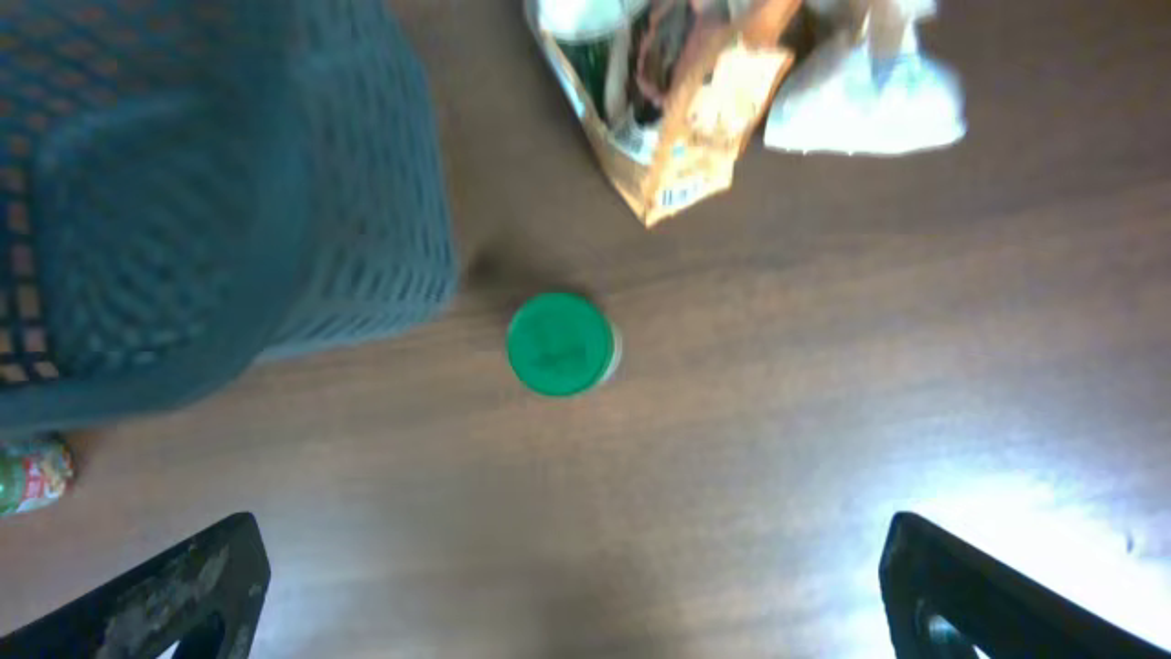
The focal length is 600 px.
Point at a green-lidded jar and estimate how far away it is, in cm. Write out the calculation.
Pixel: (562, 335)
Edges: (507, 345), (621, 345)
Size in pixels = 621 - 507 = 114 px
Real size ≈ 7.2 cm
Distance from the camera = focal length * real size / size in pixels = 600 * 7.2 / 114 = 37.9 cm
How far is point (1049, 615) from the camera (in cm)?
6.4
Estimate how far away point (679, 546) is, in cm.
43.6
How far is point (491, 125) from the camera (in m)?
0.471
